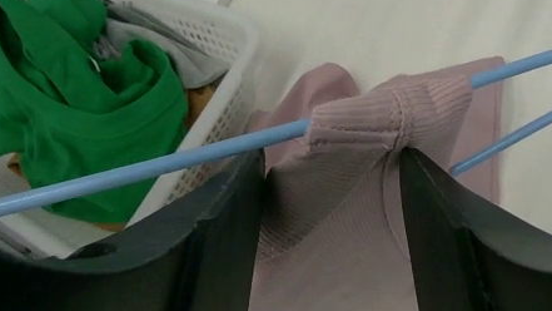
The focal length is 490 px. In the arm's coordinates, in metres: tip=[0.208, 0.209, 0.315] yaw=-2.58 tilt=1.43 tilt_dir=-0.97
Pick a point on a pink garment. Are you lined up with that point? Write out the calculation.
Pink garment: at (333, 255)
Where the gripper would land if it went straight down: (331, 160)
Gap right in the image ≈ -0.011 m
Gap up in the image ≈ -0.016 m
Image right, in the arm's axes = (cos(yaw), sin(yaw)) = (cos(-2.58), sin(-2.58)) = (-0.846, -0.533)
Image up, in the arm's axes = (-sin(yaw), cos(yaw)) = (0.533, -0.846)
Move = gap right × image right + gap up × image up = -0.011 × (-0.846, -0.533) + (-0.016) × (0.533, -0.846) = (0.001, 0.019) m
Target = tip + move = (0.208, 0.209) + (0.001, 0.019) = (0.209, 0.228) m
Distance to move = √(0.001² + 0.019²) = 0.019 m
Lined up (within 0.02 m)? 0.019 < 0.02, so yes
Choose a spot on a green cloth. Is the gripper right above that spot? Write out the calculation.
Green cloth: at (79, 115)
Where the gripper would land if it went straight down: (331, 160)
Gap right in the image ≈ -0.273 m
Gap up in the image ≈ 0.150 m
Image right, in the arm's axes = (cos(yaw), sin(yaw)) = (cos(-2.58), sin(-2.58)) = (-0.846, -0.533)
Image up, in the arm's axes = (-sin(yaw), cos(yaw)) = (0.533, -0.846)
Move = gap right × image right + gap up × image up = -0.273 × (-0.846, -0.533) + 0.150 × (0.533, -0.846) = (0.311, 0.019) m
Target = tip + move = (0.208, 0.209) + (0.311, 0.019) = (0.519, 0.228) m
Distance to move = √(0.311² + 0.019²) = 0.312 m
Lined up (within 0.02 m)? 0.312 ≥ 0.02, so no
